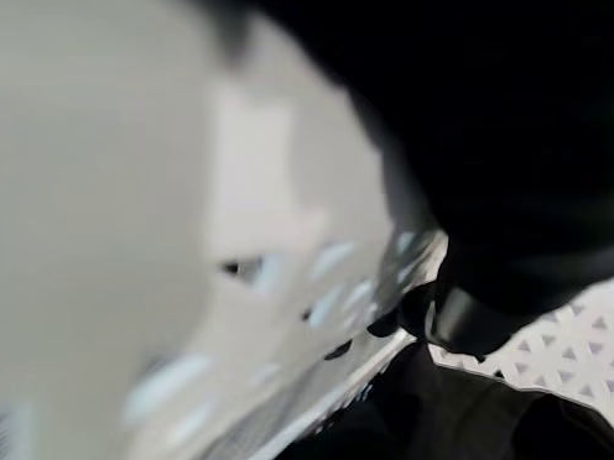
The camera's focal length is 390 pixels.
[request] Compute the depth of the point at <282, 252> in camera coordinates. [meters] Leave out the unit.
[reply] 0.06
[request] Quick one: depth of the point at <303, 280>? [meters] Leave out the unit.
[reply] 0.07
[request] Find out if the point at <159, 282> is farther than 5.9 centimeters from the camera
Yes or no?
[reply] no
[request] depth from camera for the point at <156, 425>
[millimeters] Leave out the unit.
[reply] 64
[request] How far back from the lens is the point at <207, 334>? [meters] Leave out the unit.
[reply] 0.06
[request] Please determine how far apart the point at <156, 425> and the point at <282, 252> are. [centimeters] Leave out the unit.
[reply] 4
